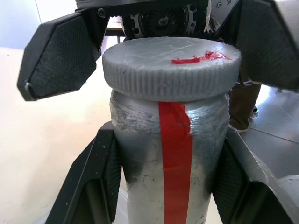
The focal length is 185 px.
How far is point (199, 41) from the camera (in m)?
0.08
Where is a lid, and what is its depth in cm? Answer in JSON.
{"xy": [170, 68], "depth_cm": 5.2}
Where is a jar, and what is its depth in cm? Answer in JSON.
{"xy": [170, 153], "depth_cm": 6.1}
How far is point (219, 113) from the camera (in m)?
0.06
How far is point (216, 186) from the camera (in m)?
0.07
